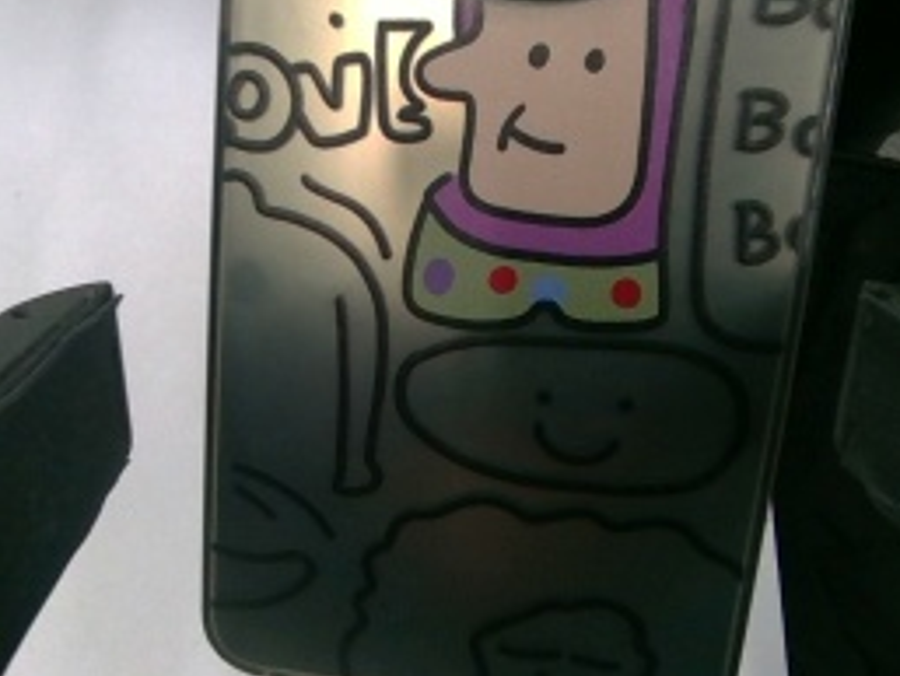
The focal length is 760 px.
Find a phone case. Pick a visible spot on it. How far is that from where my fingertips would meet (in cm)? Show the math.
Where the fingertips would meet: at (468, 317), depth ≈ 11.4 cm
Phone case: at (523, 141), depth ≈ 10.0 cm
Forward = object depth − fingertip depth = 10.0 − 11.4 = -1.4 cm
Right of the fingertips ≈ 0.6 cm
Down from the fingertips ≈ -2.4 cm
Straight-line distance = √(forward² + right² + down²) = √((-1.4)² + 0.6² + (-2.4)²) = 2.8 cm
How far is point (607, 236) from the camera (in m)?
0.101
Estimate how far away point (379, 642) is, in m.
0.116
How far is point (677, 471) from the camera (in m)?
0.106
